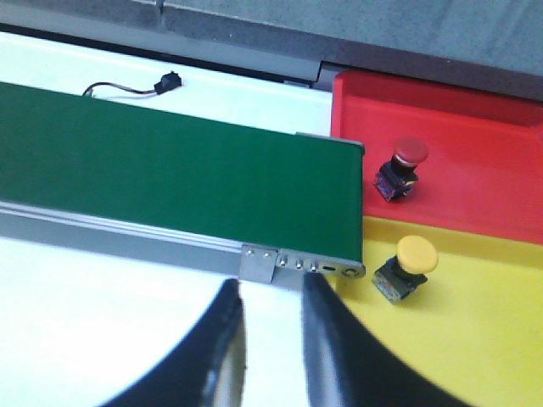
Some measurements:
(1) Would the yellow-capped button located at (404, 264) have a smaller row number than the red-capped button located at (400, 166) in an image array where row 0 is the top?
Solution: No.
(2) Which side, left or right, should the arm veer to deliberately nudge the yellow-capped button located at (404, 264)?
Solution: Right.
(3) Would the test x > width / 2 evaluate to true for the yellow tray located at (475, 339)?
Solution: Yes.
(4) If you guide a person sharing the camera's view toward the red-capped button located at (400, 166) by clock directions, with 12 straight ahead, is it closer to 3 o'clock or 9 o'clock?
Solution: 3 o'clock.
